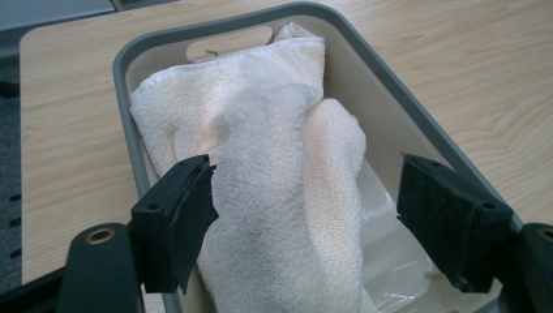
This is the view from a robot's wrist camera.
> what is distance of the spot at pixel (438,146) to the camera
A rough figure will do. Answer in a sentence.
The camera sees the spot at pixel (438,146) at a depth of 19cm.
> Is the spot at pixel (451,213) further back in the scene than the towel at (273,196)?
nope
> I need to know which is nearer the camera, the spot at pixel (491,202) or the spot at pixel (322,104). Answer in a sentence.
Of the spot at pixel (491,202) and the spot at pixel (322,104), the shallower in depth is the spot at pixel (491,202).
> how far away is the spot at pixel (84,78) from the camera in this shot
A rough figure will do. Answer in a sentence.
The range from the camera to the spot at pixel (84,78) is 32cm.
> Estimate how far from the lens the spot at pixel (440,59) is. A rough figure will do. Answer in a sentence.
The z-distance from the camera to the spot at pixel (440,59) is 36cm.
> What's the range from the camera to the spot at pixel (527,107)? A rough figure will do. Answer in a sentence.
The range from the camera to the spot at pixel (527,107) is 33cm.
